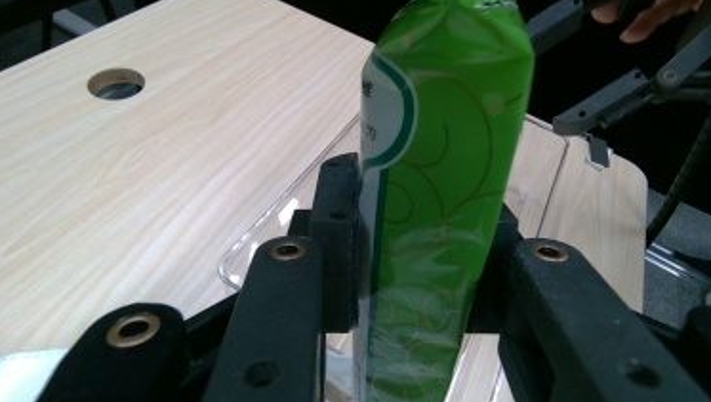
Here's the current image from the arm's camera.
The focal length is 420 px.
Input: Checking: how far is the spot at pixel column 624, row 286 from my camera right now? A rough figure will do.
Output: Around 36 cm
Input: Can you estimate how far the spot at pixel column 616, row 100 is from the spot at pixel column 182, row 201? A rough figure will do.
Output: Around 30 cm
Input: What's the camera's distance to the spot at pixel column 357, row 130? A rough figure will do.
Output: Around 42 cm
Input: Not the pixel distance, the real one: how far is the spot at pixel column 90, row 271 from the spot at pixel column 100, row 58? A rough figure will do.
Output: Around 24 cm
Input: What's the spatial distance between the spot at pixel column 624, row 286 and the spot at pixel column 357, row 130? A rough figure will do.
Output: Around 28 cm
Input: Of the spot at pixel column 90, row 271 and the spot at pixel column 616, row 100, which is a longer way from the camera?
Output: The spot at pixel column 90, row 271
